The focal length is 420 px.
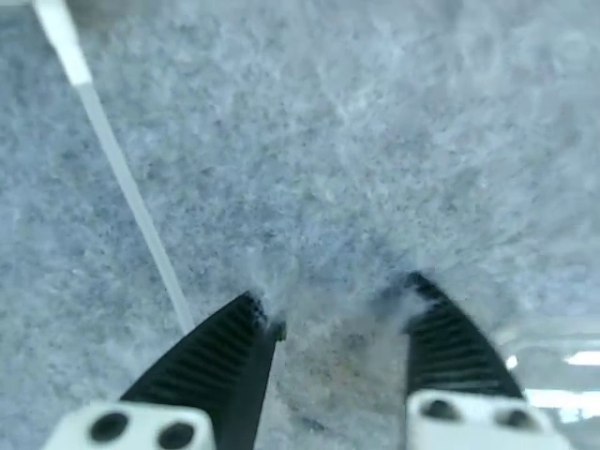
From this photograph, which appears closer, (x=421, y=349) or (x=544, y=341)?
(x=421, y=349)

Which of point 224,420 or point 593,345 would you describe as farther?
point 593,345

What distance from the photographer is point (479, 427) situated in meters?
0.073

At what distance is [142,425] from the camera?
73 millimetres

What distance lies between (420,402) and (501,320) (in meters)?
0.058

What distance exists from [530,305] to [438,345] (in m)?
0.039

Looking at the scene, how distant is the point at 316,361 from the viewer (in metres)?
0.135

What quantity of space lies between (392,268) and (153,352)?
0.081m

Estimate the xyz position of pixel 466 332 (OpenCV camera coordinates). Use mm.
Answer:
(40, 26, 101)

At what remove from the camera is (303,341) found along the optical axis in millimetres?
132

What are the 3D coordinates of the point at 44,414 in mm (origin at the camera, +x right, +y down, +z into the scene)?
(-94, 70, 156)

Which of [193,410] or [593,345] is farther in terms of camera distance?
[593,345]

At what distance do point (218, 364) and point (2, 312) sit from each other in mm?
83

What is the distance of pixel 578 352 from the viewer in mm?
123

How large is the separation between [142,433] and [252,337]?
42 mm

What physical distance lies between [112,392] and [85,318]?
3.3 centimetres

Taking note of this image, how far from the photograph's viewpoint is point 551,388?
0.129 metres

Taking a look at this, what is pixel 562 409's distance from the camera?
0.132m

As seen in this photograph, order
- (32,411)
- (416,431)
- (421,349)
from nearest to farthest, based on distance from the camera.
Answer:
1. (416,431)
2. (421,349)
3. (32,411)

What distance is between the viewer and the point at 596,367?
123 millimetres

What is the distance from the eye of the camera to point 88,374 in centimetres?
14.5

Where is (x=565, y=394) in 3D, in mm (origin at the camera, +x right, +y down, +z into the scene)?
(81, 52, 129)

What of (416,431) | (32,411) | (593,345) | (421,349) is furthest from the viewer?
(32,411)
